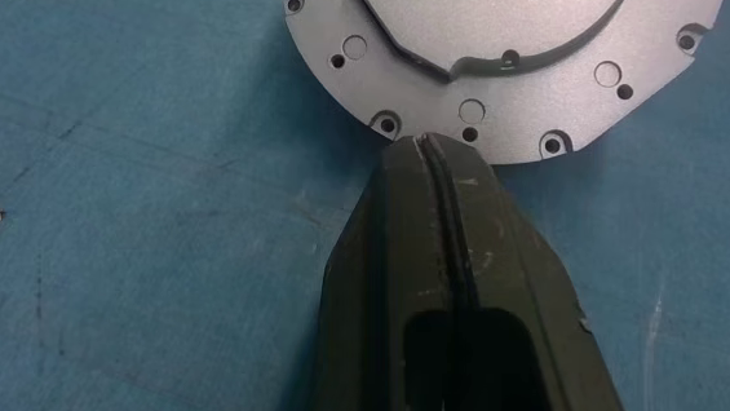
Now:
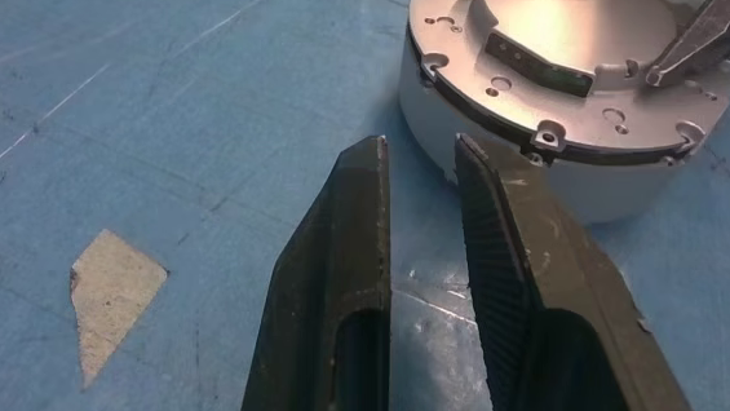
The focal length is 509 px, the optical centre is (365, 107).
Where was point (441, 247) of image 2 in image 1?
[337, 161]
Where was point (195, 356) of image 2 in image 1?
[36, 308]
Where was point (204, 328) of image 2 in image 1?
[49, 275]
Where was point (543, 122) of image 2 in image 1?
moved
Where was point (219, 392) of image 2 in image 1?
[64, 347]
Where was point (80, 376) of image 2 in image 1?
out of view
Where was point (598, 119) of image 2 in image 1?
moved
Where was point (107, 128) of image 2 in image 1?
out of view
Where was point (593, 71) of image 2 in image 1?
moved
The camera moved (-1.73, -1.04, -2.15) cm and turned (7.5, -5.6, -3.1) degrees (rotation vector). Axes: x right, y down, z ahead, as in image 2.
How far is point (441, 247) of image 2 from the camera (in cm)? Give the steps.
Match in image 1: (337, 161)
Lens distortion: small
Without the rotation = (337, 161) rotated by (-7.5, 5.6, 3.1) degrees = (382, 229)
Shift in x = 382 - 441 = -59 px
Pixels from centre = 382 - 365 = 17 px
Depth = (focal length * move right - pixels from centre * move ahead) / shift = (509 * (-1.73) - 17 * (-2.15)) / (-59) = (-880.57 - (-36.55)) / (-59) = -844.02 / (-59) = 14.3 cm
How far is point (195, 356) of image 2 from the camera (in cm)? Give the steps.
Match in image 1: (36, 308)
Lens distortion: small
Without the rotation = (36, 308) rotated by (-7.5, 5.6, 3.1) degrees = (74, 358)
Shift in x = 74 - 195 = -121 px
Pixels from centre = 74 - 365 = -291 px
Depth = (focal length * move right - pixels from centre * move ahead) / shift = (509 * (-1.73) - (-291) * (-2.15)) / (-121) = (-880.57 - 625.65) / (-121) = -1506.22 / (-121) = 12.4 cm
